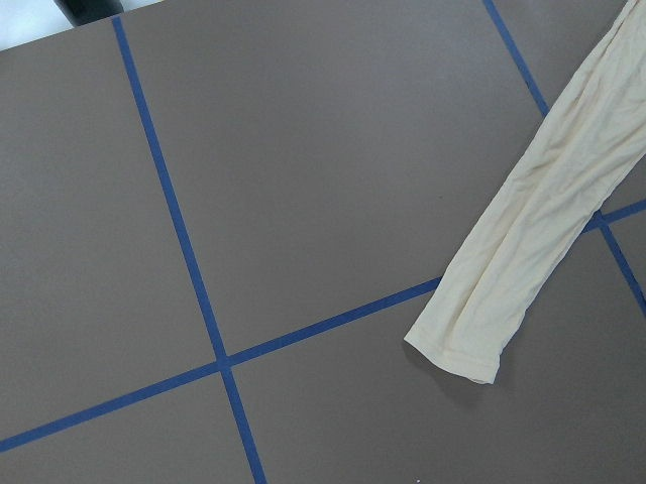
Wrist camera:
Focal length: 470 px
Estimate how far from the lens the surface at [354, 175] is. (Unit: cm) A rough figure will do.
approximately 48 cm
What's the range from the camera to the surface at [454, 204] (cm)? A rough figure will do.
approximately 48 cm
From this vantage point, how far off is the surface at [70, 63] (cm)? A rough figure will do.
approximately 51 cm
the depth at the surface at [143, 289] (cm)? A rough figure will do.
approximately 45 cm
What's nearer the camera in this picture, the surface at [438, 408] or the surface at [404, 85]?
the surface at [438, 408]
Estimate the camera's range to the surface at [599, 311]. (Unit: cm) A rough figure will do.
approximately 46 cm
